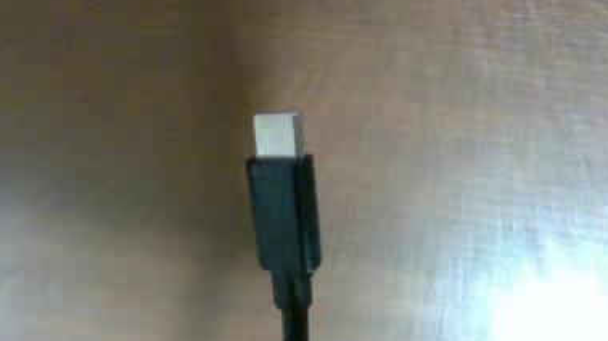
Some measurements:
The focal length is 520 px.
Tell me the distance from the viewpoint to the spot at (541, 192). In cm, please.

10.2

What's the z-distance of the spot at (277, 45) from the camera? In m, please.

0.096

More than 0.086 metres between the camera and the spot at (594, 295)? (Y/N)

Y

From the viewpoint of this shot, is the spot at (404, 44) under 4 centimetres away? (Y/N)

N

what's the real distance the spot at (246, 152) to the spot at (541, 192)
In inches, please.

2.3

